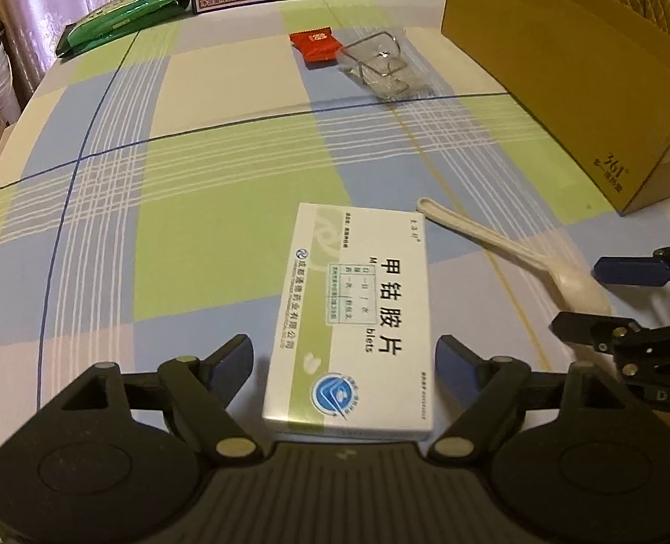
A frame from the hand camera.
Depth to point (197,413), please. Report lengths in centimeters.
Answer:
Its depth is about 7.4 centimetres.
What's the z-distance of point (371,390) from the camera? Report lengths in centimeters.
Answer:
It's roughly 15.0 centimetres from the lens.
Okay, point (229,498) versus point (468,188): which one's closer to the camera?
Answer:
Point (229,498) is closer to the camera.
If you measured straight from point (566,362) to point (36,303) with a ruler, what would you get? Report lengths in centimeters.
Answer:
Roughly 33.7 centimetres in a straight line.
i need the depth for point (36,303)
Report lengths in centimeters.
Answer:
19.3 centimetres, roughly.
